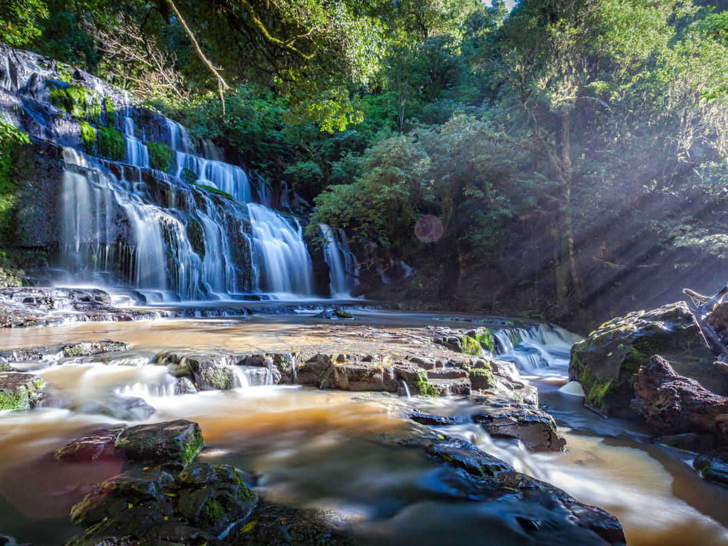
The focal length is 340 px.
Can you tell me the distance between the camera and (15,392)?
8.99 ft

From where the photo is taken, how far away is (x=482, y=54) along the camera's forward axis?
1439 cm

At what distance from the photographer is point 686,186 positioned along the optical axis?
426 inches

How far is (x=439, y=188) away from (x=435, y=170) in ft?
2.42

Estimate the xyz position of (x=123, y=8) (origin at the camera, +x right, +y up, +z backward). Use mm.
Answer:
(-5134, 5643, -7131)

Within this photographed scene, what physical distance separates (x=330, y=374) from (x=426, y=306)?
34.8 ft

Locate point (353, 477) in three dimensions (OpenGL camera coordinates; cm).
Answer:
(-6, -124, -207)

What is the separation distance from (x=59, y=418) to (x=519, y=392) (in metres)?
4.45

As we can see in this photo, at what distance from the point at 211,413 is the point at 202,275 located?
995cm

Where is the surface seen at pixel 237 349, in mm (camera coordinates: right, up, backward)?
(-1567, -946, -4160)

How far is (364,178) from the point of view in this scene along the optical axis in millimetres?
13993

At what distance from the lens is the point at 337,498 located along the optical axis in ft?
6.11

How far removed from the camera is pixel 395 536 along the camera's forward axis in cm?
160

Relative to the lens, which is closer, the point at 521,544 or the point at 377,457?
the point at 521,544

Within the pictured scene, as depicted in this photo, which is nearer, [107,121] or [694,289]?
[694,289]

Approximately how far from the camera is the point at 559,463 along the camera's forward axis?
2.75m

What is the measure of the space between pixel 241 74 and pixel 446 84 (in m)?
20.8

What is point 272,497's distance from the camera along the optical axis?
1804 millimetres

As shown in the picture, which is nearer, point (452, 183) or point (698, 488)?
point (698, 488)

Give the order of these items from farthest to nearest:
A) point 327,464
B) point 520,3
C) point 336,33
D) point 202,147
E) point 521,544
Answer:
point 202,147 → point 520,3 → point 336,33 → point 327,464 → point 521,544

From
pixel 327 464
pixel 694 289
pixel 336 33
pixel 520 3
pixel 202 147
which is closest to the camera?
pixel 327 464

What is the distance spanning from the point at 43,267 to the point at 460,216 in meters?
14.1

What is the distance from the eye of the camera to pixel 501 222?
45.6ft
